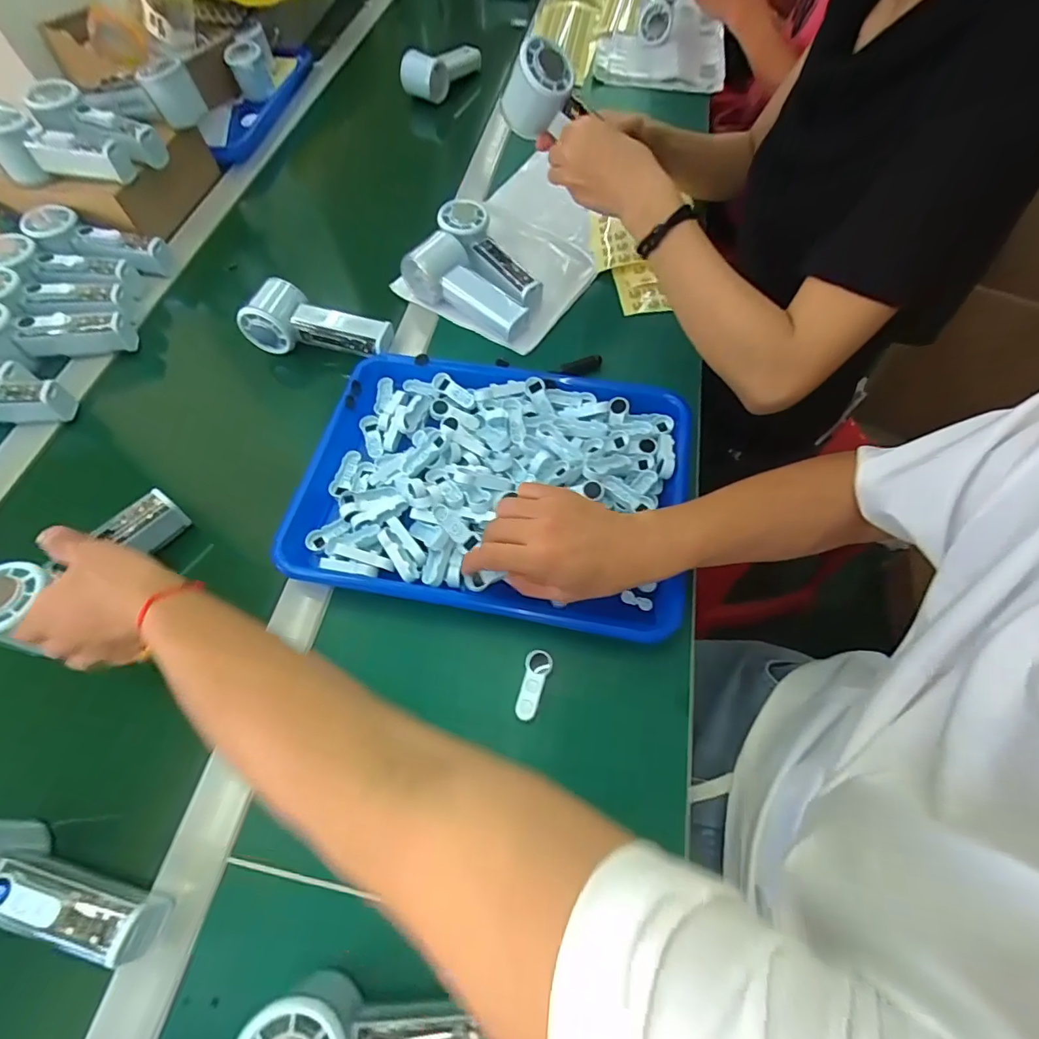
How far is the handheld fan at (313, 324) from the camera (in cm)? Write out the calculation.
Endpoints: (252, 296), (388, 350)
True span ≈ 15.8 cm
Apparent span = √((388 - 252)² + (350 - 296)²) = 146 px
Focal length ≈ 500 px
Depth = focal length × true span / apparent span = 500 × 15.8 / 146 = 54.1 cm
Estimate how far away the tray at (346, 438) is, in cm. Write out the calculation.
Endpoints: (281, 520), (687, 593)
True span ≈ 36.6 cm
Apparent span = √((687 - 281)² + (593 - 520)²) = 413 px
Depth = focal length × true span / apparent span = 500 × 36.6 / 413 = 44.3 cm
